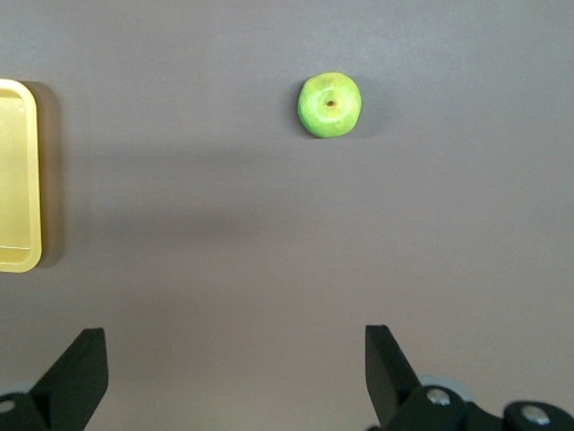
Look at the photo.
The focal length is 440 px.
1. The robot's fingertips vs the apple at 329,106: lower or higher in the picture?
Lower.
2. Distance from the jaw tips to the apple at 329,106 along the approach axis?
36.2 cm.
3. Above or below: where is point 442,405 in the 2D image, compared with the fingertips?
Below.
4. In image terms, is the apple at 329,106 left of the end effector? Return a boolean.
False
